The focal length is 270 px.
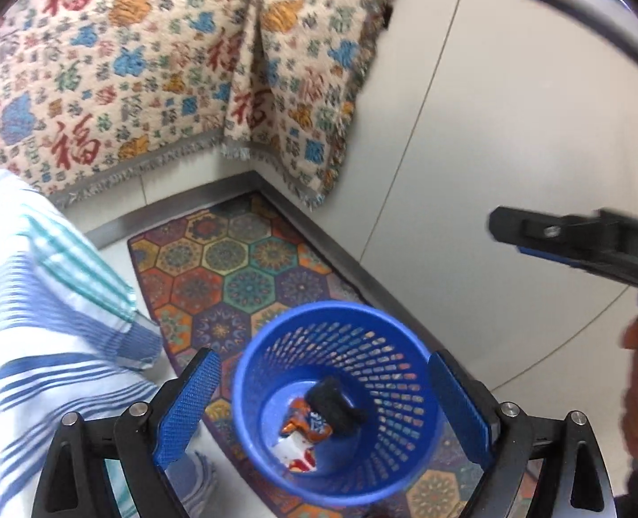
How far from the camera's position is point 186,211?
2.626 ft

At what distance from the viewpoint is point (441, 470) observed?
0.462 metres

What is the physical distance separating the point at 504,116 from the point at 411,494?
0.764 m

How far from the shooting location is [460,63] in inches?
12.40

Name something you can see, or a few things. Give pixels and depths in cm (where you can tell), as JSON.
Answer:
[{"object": "striped cloth", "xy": [35, 315]}, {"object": "blue basket", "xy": [383, 426]}, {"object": "hexagon-pattern rug", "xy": [236, 284], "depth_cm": 73.0}, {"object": "black foam net", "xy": [334, 404]}, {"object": "grey wall", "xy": [503, 159], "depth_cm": 34.2}]

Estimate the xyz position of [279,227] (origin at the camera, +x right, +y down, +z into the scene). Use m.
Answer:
(-0.131, -0.106, 0.907)

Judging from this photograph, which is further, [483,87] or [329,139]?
[329,139]

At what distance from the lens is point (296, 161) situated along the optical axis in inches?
25.25

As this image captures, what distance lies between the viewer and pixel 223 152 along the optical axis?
0.703 meters

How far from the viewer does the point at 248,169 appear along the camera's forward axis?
0.835 m

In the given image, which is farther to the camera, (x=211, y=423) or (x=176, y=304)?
(x=176, y=304)

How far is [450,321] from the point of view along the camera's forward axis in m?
0.546

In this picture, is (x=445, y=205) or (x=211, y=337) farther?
(x=211, y=337)

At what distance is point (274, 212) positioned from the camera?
3.133 feet

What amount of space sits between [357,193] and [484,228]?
30.3cm

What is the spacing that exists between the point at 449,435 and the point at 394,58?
847 millimetres

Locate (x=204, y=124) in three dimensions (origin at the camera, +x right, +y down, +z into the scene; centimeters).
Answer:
(-29.9, -35.7, 61.6)

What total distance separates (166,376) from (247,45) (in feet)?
2.603
